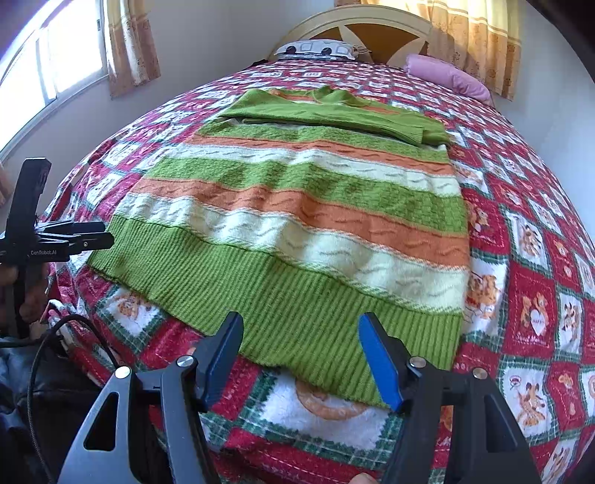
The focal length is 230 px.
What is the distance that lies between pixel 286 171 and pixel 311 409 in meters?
0.222

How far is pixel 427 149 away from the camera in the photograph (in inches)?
10.59

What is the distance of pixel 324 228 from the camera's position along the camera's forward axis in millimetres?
188

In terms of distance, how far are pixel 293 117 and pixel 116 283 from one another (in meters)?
0.337

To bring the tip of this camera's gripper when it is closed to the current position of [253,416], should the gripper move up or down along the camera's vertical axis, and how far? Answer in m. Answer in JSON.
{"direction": "down", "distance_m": 0.060}

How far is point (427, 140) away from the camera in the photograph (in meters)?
0.281

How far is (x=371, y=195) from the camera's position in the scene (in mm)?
205

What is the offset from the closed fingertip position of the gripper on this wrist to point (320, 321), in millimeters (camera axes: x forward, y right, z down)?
(19, 13, 7)

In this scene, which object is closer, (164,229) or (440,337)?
(440,337)

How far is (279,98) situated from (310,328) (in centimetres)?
46.8

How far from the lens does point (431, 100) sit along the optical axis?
0.540 metres

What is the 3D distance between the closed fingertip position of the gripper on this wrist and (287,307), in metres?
0.027

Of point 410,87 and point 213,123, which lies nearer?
point 213,123

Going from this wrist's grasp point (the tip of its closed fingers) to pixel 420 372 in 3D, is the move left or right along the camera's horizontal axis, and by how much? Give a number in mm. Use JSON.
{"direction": "right", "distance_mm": 41}

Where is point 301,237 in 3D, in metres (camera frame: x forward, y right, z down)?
(0.184, 0.001, -0.015)

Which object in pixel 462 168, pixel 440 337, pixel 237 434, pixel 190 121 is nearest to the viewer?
pixel 237 434

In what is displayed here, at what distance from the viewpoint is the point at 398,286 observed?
0.156m

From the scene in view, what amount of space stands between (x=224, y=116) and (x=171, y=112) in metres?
0.327

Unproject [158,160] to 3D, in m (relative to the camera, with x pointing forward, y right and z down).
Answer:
(0.291, -0.224, -0.153)

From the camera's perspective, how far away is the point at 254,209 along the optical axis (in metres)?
0.202

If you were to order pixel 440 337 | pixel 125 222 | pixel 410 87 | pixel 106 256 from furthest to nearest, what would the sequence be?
pixel 410 87 > pixel 125 222 > pixel 106 256 > pixel 440 337

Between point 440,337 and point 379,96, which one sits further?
point 379,96

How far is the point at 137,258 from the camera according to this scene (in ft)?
0.619

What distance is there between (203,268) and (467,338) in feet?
0.713

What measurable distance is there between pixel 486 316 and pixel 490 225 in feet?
0.363

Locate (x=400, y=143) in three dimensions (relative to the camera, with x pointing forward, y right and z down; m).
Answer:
(0.275, 0.143, -0.162)

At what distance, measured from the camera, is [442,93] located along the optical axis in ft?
2.245
